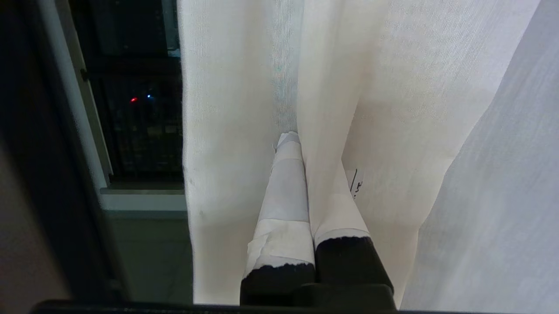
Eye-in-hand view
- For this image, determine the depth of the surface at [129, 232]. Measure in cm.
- About 202.5 cm.
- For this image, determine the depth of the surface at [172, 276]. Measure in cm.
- About 173.9 cm.
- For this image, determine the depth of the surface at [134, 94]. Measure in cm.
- About 188.2 cm.
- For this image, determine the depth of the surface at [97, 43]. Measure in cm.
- About 170.8 cm.
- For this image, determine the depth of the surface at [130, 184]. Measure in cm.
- About 210.6 cm.
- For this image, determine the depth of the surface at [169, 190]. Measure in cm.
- About 211.9 cm.
